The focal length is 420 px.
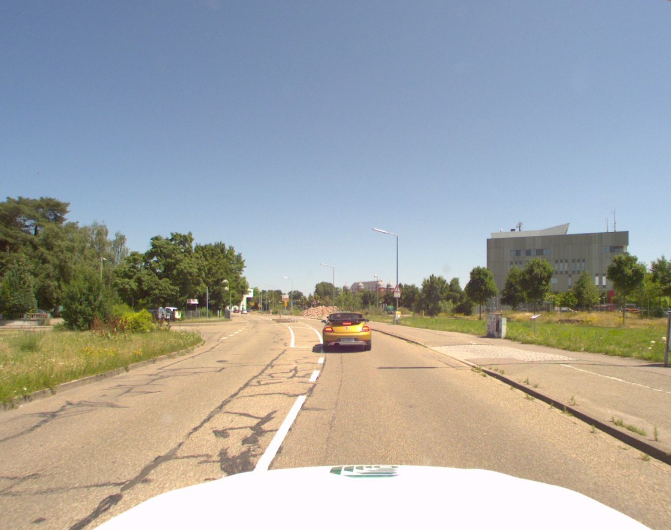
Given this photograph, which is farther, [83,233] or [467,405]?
[83,233]

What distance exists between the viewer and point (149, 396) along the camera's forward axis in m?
8.00

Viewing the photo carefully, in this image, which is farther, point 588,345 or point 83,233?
point 83,233

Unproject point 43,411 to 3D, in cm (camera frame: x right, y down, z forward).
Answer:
(-486, 244, 708)

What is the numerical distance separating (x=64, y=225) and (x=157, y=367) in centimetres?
8308

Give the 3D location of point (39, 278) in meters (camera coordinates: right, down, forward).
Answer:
(-44.39, 2.29, 65.89)

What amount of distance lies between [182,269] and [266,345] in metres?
28.2

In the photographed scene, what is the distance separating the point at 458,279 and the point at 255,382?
7176cm

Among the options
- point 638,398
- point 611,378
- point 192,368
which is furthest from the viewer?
point 192,368

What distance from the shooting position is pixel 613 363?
9.82m

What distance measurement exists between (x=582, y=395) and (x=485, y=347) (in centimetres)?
894

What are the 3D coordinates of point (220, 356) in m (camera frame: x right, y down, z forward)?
(-4.05, 3.24, 14.84)

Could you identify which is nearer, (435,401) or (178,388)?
(435,401)

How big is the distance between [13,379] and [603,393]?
10825mm

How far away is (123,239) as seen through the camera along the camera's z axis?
8313 centimetres

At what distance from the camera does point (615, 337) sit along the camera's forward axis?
661 inches

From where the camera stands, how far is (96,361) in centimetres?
1072

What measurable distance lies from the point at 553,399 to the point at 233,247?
78.8m

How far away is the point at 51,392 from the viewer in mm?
8333

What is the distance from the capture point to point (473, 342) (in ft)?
54.0

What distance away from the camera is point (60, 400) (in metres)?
7.96

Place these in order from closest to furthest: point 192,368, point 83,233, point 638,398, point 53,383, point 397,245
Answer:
point 638,398, point 53,383, point 192,368, point 397,245, point 83,233

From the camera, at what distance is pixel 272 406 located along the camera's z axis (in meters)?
6.75
